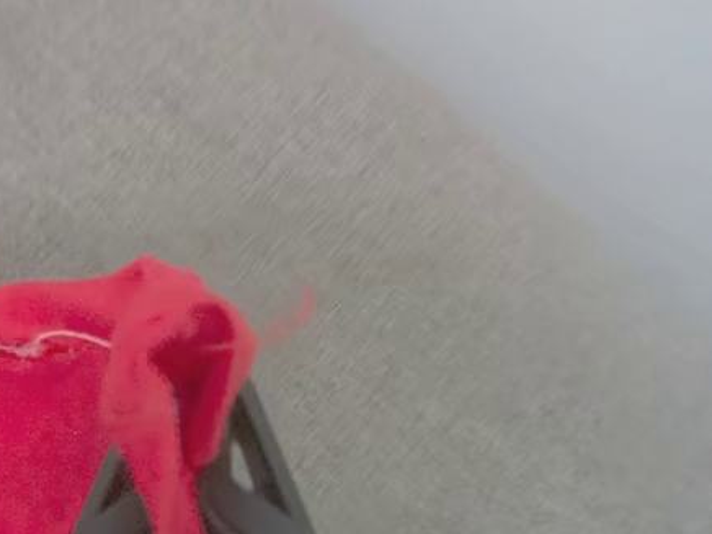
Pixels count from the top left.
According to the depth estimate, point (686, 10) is 39 cm from the camera.
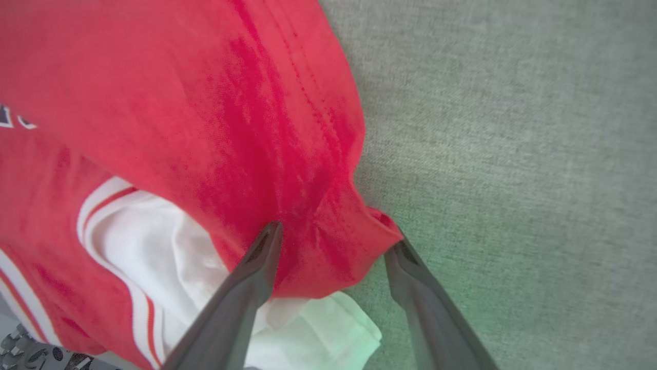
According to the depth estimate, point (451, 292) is 10 cm from the camera.
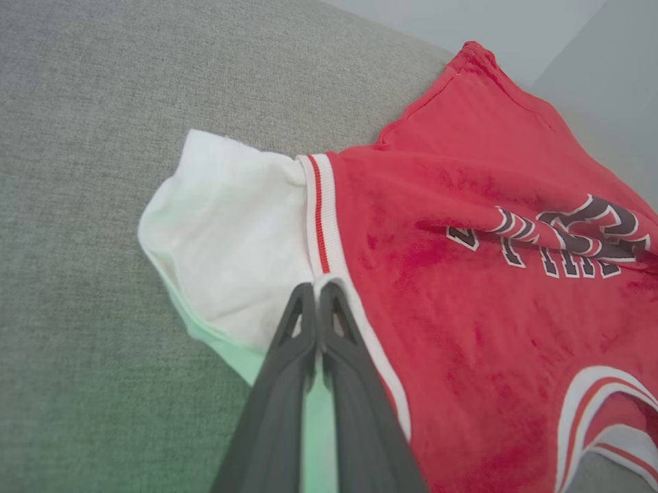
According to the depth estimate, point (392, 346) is 14 cm from the camera.
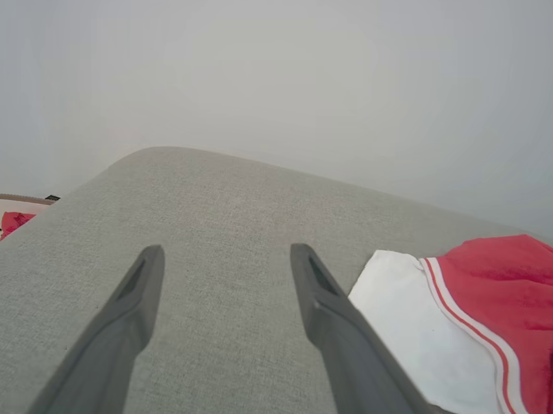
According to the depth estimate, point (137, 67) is 65 cm from the camera.
